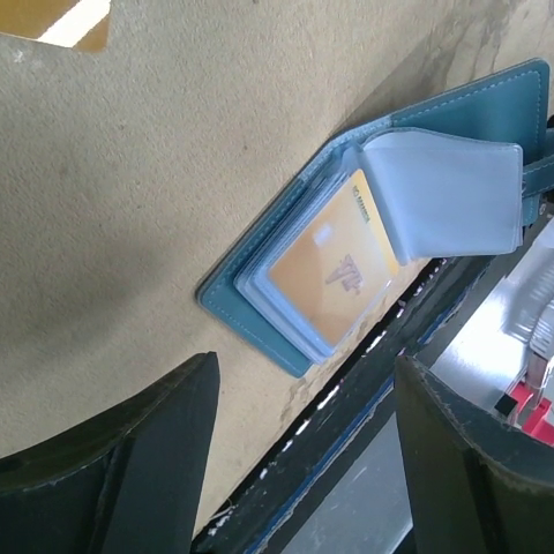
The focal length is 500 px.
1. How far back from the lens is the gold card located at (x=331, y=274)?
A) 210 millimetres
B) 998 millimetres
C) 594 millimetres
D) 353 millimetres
A)
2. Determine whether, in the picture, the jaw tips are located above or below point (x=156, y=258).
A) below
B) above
A)
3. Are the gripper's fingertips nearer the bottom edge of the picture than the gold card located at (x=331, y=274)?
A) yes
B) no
A)
